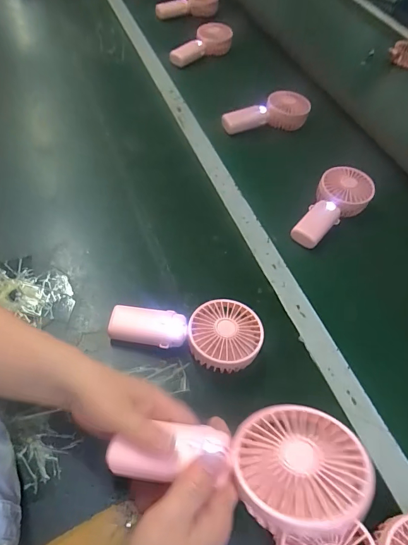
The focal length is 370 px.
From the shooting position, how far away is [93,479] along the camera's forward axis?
345 mm

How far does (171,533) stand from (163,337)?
23.0 cm

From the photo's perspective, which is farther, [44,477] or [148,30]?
[148,30]

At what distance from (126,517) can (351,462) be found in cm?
22.5

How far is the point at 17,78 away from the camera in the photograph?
118.4 centimetres

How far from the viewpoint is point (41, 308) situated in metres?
0.457

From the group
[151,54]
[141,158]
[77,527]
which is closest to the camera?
[77,527]

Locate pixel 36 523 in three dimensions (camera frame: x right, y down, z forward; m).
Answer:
(-0.161, 0.242, 0.313)

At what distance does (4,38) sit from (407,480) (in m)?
1.478

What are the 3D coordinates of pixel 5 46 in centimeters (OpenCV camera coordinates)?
(-62.7, -69.6, 117.2)

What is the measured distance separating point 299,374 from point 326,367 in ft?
0.145

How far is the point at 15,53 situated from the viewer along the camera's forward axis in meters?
1.172

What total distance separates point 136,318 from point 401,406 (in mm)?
461

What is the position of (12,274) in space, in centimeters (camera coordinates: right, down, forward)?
(-26.6, 0.4, 48.5)

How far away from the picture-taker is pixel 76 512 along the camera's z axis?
0.326m

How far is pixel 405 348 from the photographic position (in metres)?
0.632

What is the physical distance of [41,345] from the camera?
1.068 feet

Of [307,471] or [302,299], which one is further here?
[302,299]

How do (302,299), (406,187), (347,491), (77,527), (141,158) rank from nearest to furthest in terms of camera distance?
1. (347,491)
2. (77,527)
3. (302,299)
4. (141,158)
5. (406,187)

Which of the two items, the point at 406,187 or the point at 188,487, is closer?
the point at 188,487

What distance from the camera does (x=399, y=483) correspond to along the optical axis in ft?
1.318

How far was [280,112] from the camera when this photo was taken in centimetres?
78.2

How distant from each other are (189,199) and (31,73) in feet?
2.948
